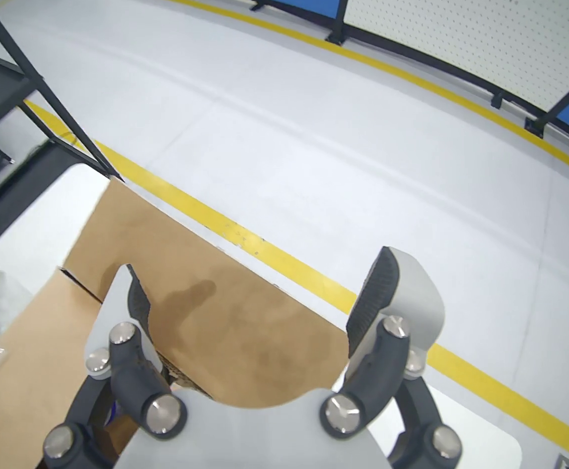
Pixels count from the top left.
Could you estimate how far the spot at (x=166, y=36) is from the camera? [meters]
1.672 m
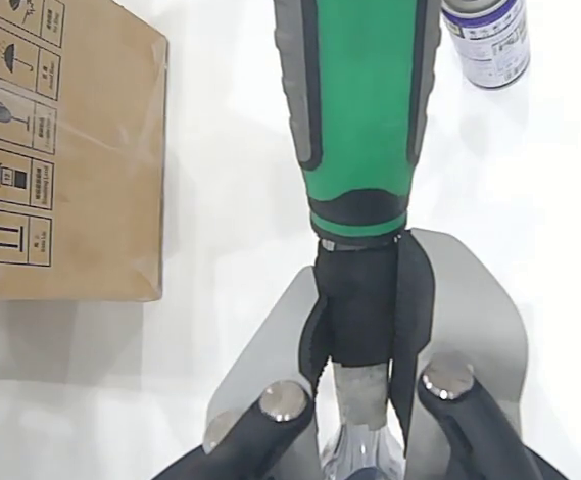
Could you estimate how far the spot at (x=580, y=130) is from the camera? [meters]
0.288 m
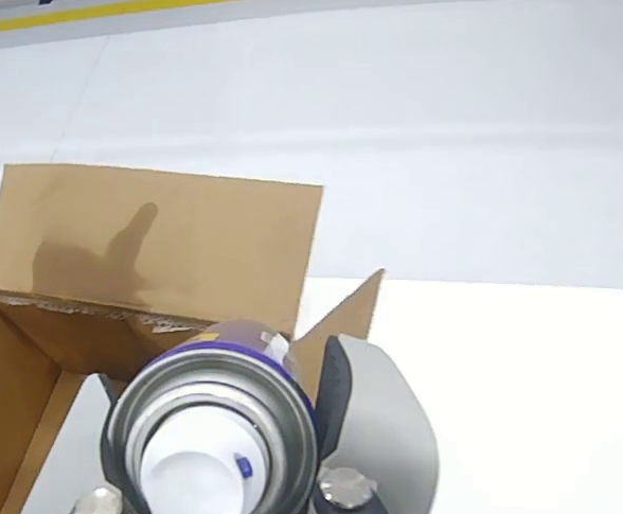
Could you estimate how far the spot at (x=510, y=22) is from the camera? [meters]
1.958 m
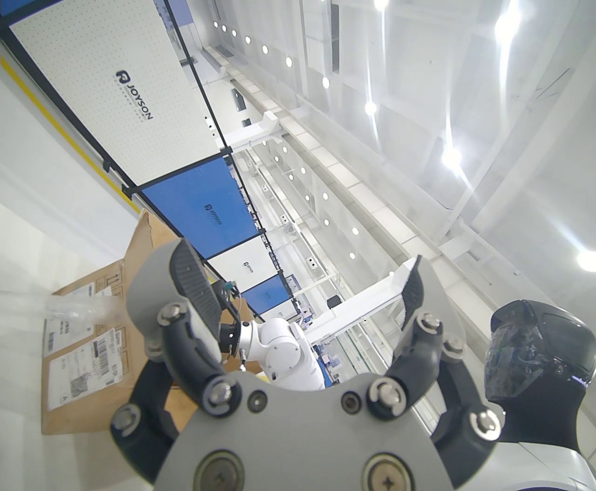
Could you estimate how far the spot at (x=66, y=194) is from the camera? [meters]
1.399 m
